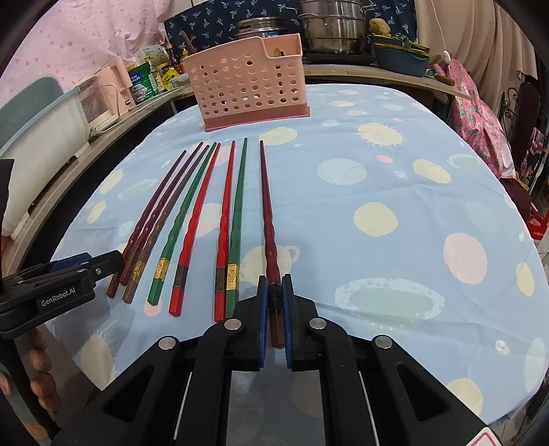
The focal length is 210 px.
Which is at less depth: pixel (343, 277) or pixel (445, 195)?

Pixel (343, 277)

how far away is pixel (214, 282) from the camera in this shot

Approximately 142 millimeters

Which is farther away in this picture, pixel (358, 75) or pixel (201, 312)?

Pixel (358, 75)

